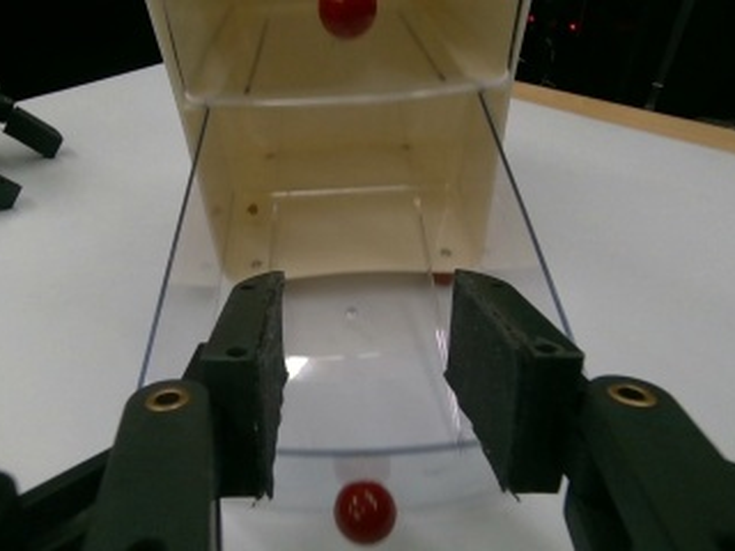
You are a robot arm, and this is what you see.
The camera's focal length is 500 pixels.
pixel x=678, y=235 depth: 29.3 cm
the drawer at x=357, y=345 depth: 22.7 cm
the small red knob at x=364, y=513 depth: 12.5 cm
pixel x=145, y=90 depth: 49.2 cm
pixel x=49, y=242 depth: 28.7 cm
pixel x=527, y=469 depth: 7.8 cm
